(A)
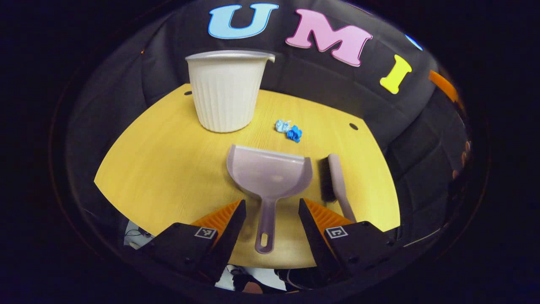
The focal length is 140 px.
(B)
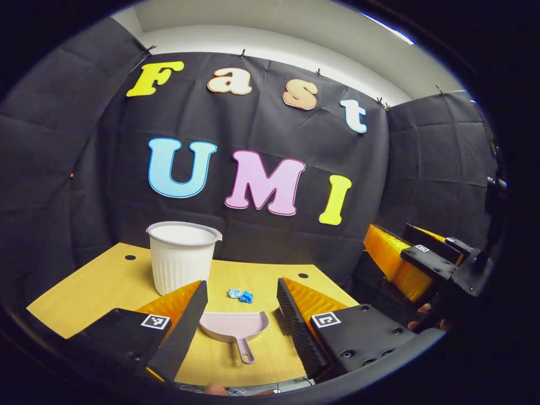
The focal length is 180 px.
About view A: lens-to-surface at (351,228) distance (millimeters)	69
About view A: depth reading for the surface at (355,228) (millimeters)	69
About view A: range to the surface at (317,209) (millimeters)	115
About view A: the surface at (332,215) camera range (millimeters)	99
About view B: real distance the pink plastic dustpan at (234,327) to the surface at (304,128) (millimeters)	1000
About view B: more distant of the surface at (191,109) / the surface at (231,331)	surface at (191,109)
